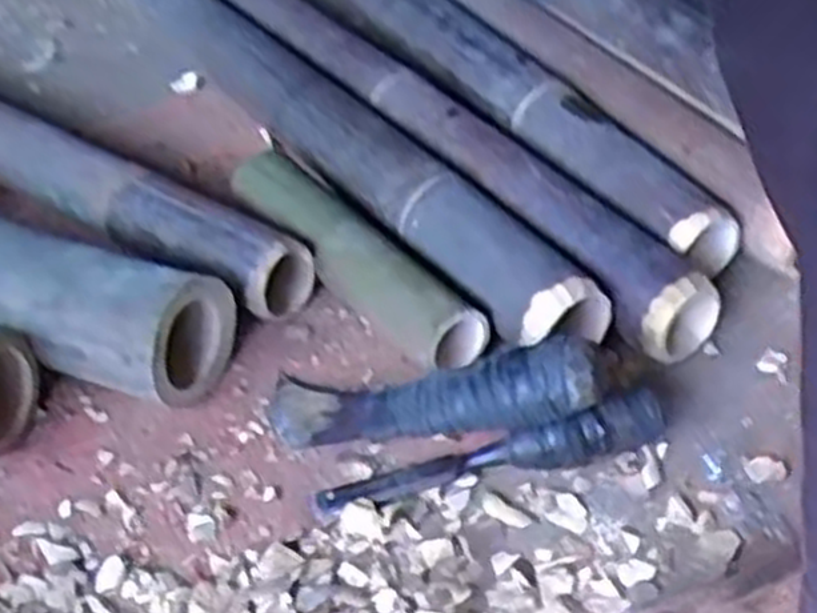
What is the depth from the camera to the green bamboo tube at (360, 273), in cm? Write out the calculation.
Opposite edges: (235, 168), (475, 359)
Actual span parallel to the image plane ≈ 20.8 cm
Apparent span = √((475 − 235)² + (359 − 168)²) = 307 px
Focal length ≈ 1070 px
Distance from the camera = focal length × actual span / apparent span = 1070 × 20.8 / 307 = 72.5 cm
